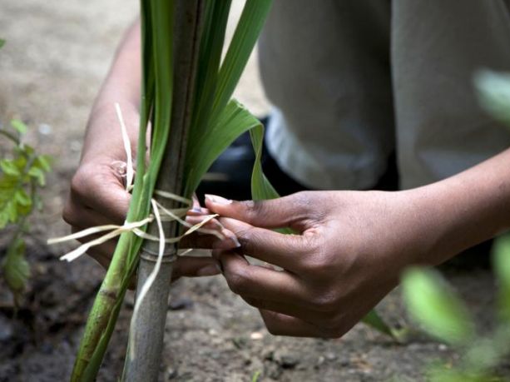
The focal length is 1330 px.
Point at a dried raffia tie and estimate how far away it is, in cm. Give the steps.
Pixel: (136, 225)
Opposite edges: (131, 355), (156, 191)
Size in pixels = √((156 - 131)² + (355 - 191)²) = 166 px
True size ≈ 10.4 cm
Depth = focal length × true size / size in pixels = 1330 × 10.4 / 166 = 83.3 cm
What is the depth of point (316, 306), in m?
0.881
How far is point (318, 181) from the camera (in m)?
1.292
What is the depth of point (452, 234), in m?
0.947
